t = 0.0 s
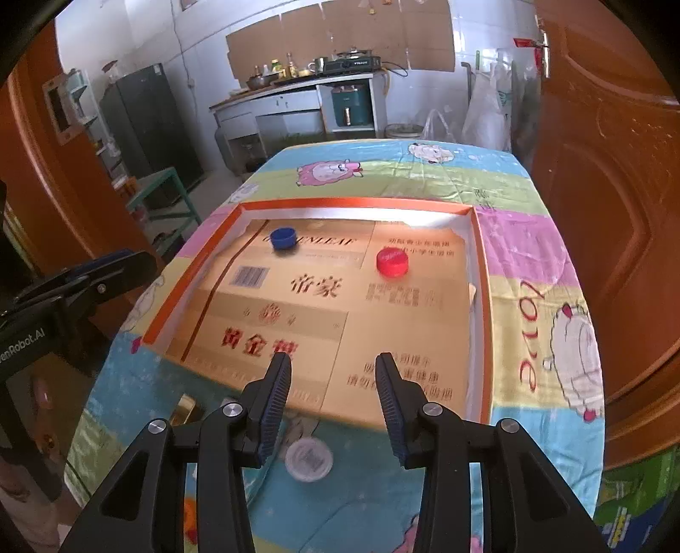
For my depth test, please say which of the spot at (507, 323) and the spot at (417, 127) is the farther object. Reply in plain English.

Ranking the spot at (507, 323) and the spot at (417, 127) by depth, the farther comes out as the spot at (417, 127).

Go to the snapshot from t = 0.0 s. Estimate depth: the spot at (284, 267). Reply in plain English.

Seen from the camera, the spot at (284, 267) lies at a depth of 26.7 cm.

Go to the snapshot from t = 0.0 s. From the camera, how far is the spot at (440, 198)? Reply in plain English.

The depth of the spot at (440, 198) is 32.1 cm.

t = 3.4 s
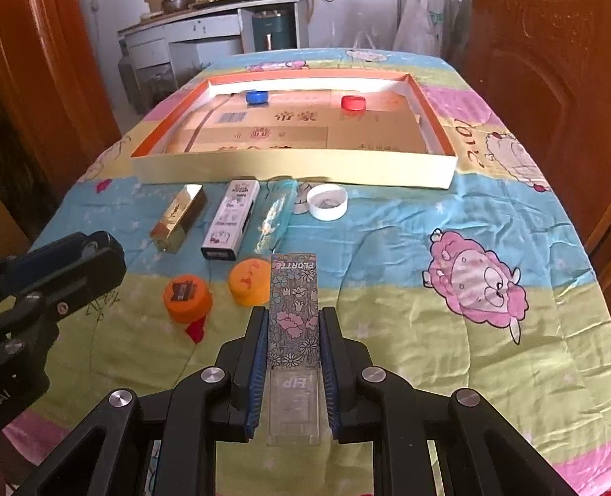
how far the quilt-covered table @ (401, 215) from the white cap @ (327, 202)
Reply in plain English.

The quilt-covered table @ (401, 215) and the white cap @ (327, 202) sit about 5.8 cm from each other.

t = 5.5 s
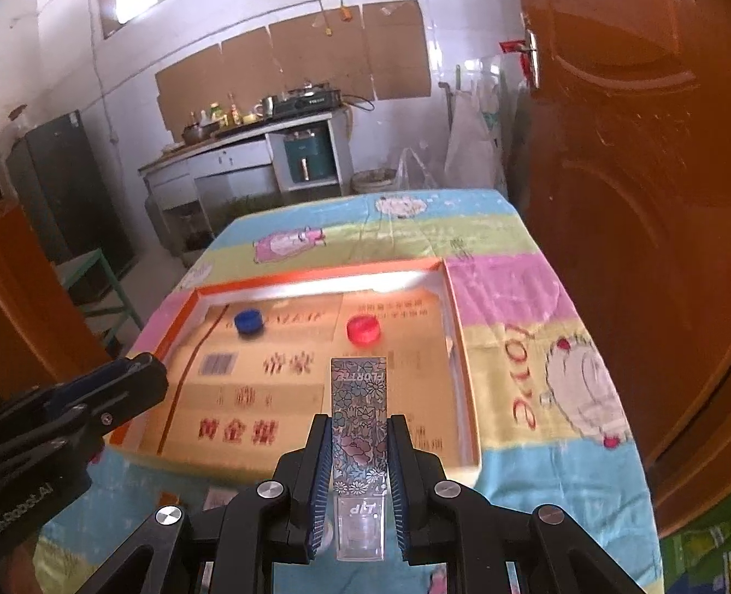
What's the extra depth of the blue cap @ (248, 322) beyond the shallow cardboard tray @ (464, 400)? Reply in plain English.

Along the viewing axis, the blue cap @ (248, 322) lies beyond the shallow cardboard tray @ (464, 400) by 10.9 cm.

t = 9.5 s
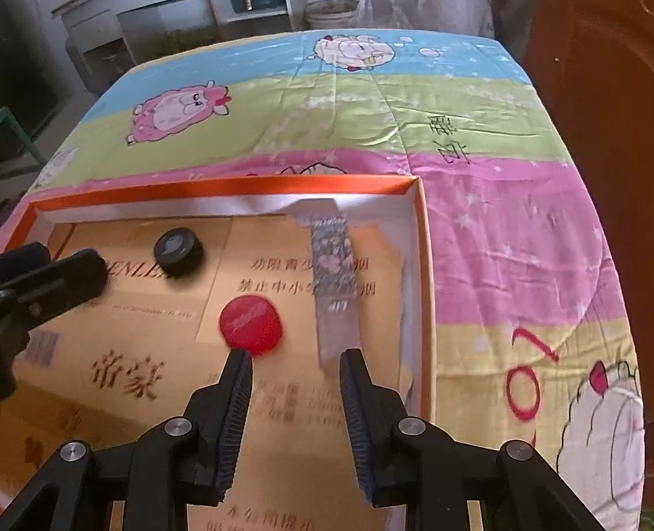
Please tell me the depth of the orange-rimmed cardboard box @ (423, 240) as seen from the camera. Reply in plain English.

The distance from the camera to the orange-rimmed cardboard box @ (423, 240) comes out to 16.2 cm.

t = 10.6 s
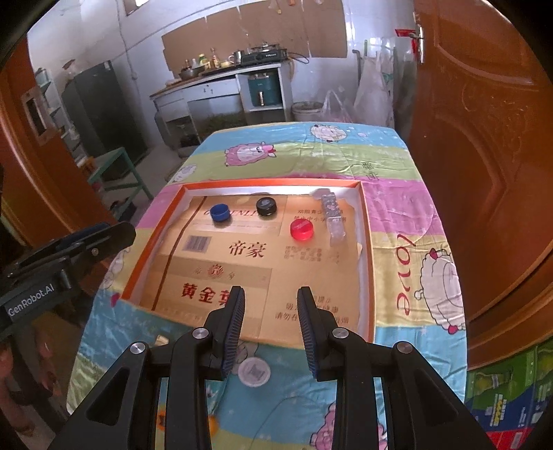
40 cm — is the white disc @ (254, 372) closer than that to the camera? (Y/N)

Y

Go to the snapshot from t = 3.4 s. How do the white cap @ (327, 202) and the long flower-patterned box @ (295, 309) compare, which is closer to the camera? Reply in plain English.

Of the white cap @ (327, 202) and the long flower-patterned box @ (295, 309), the lower depth value goes to the long flower-patterned box.

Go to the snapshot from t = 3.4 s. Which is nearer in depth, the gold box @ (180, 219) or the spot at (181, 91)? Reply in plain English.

Of the gold box @ (180, 219) and the spot at (181, 91), the one in front from the camera's view is the gold box @ (180, 219).

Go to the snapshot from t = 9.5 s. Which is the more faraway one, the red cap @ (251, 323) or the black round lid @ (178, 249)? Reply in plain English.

From the camera's viewpoint, the farther of the red cap @ (251, 323) and the black round lid @ (178, 249) is the black round lid.

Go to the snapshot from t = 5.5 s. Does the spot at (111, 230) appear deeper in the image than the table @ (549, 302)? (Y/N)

Y

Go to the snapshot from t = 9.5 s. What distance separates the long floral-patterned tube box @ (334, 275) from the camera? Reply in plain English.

The picture puts the long floral-patterned tube box @ (334, 275) at a depth of 16.6 cm.

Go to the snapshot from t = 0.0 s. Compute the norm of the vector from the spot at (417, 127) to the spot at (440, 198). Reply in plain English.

The 3D distance between the spot at (417, 127) and the spot at (440, 198) comes to 167.9 cm.

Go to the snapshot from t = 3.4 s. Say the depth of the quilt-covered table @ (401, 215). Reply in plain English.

The estimated depth of the quilt-covered table @ (401, 215) from the camera is 22.2 cm.

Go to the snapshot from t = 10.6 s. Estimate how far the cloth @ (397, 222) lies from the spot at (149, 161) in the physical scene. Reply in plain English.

The distance from the spot at (149, 161) to the cloth @ (397, 222) is 264.5 cm.

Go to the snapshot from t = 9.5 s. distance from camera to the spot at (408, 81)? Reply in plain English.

The spot at (408, 81) appears at a camera distance of 29.8 cm.

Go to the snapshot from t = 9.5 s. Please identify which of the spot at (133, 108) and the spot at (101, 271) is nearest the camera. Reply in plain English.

Between the spot at (133, 108) and the spot at (101, 271), the one that comes first in depth is the spot at (101, 271).

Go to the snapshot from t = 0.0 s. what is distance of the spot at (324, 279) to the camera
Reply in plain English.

The spot at (324, 279) is at a depth of 24.8 cm.

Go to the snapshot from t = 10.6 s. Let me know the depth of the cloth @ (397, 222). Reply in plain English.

The cloth @ (397, 222) has a depth from the camera of 27.1 cm.

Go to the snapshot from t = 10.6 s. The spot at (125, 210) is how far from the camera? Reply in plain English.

Looking through the camera, the spot at (125, 210) is about 136.2 cm away.

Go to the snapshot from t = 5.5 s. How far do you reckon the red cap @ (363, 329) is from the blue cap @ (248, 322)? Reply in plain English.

The distance of the red cap @ (363, 329) from the blue cap @ (248, 322) is about 12.5 cm.

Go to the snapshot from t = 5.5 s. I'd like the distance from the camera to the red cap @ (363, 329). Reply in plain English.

As far as I can tell, the red cap @ (363, 329) is 30.0 cm from the camera.

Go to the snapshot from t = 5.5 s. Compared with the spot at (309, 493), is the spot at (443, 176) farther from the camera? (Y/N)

Y

